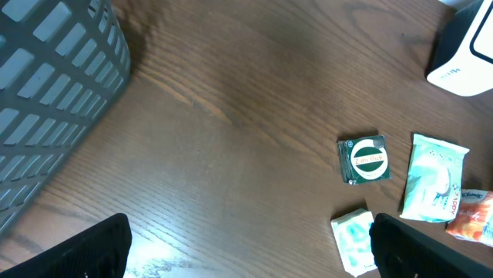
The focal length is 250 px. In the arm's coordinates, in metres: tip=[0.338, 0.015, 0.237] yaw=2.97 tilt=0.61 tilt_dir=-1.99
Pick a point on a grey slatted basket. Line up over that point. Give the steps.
Grey slatted basket: pixel (65, 53)
Going straight down, the gripper lands at: (214, 188)
Gap right in the picture: about -0.119 m
Gap up in the picture: about 0.106 m
Picture right, in the arm's axes = (cos(yaw), sin(yaw)) = (cos(2.97), sin(2.97)) = (-0.985, 0.171)
Picture up, in the arm's axes = (-sin(yaw), cos(yaw)) = (-0.171, -0.985)
Move = gap right * picture right + gap up * picture up = -0.119 * (-0.985, 0.171) + 0.106 * (-0.171, -0.985) = (0.099, -0.125) m
Target = tip + move = (0.338, 0.015) + (0.099, -0.125) = (0.437, -0.110) m
Length of the move = sqrt(0.099^2 + (-0.125)^2) = 0.159 m
Lined up already (within 0.02 m)? 0.159 >= 0.02, so no
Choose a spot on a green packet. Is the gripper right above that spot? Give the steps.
Green packet: pixel (363, 157)
Going straight down, the gripper lands at: (214, 188)
Gap right in the picture: about 0.202 m
Gap up in the picture: about 0.044 m
Picture right, in the arm's axes = (cos(yaw), sin(yaw)) = (cos(2.97), sin(2.97)) = (-0.985, 0.171)
Picture up, in the arm's axes = (-sin(yaw), cos(yaw)) = (-0.171, -0.985)
Move = gap right * picture right + gap up * picture up = 0.202 * (-0.985, 0.171) + 0.044 * (-0.171, -0.985) = (-0.206, -0.009) m
Target = tip + move = (0.338, 0.015) + (-0.206, -0.009) = (0.132, 0.006) m
Length of the move = sqrt((-0.206)^2 + (-0.009)^2) = 0.206 m
Lined up (within 0.02 m)? 0.206 >= 0.02, so no
